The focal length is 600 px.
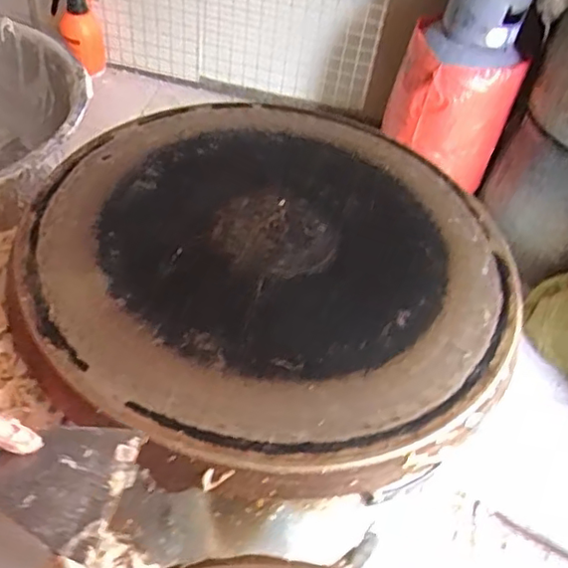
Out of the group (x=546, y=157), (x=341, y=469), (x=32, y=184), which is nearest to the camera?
(x=341, y=469)

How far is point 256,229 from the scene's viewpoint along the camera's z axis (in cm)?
70.5

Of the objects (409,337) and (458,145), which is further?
(458,145)

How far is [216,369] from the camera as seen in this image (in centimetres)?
58.4

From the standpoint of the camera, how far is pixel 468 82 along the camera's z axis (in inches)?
52.68

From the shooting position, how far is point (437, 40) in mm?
1365

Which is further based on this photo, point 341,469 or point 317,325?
point 317,325

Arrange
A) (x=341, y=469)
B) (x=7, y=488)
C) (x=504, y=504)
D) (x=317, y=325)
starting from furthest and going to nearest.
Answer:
1. (x=504, y=504)
2. (x=317, y=325)
3. (x=341, y=469)
4. (x=7, y=488)

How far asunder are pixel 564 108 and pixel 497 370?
84.0 cm

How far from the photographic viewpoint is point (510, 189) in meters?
1.474

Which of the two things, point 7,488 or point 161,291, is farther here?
point 161,291

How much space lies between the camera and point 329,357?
1.977 ft

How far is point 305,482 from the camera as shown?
53.7cm

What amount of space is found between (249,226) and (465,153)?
87.4 centimetres

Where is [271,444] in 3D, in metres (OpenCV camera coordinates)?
(-0.012, 0.147, 0.547)

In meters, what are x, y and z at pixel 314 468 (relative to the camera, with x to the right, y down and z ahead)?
(0.028, 0.166, 0.536)

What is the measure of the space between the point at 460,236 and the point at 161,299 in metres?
0.368

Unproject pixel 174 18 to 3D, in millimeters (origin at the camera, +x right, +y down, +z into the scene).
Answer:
(-325, -786, 1815)

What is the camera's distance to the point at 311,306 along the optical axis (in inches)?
25.37

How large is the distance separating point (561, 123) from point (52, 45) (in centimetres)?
99.4

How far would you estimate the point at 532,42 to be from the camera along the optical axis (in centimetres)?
132.2

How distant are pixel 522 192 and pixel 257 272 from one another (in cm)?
99.4

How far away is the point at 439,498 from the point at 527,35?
0.977 meters
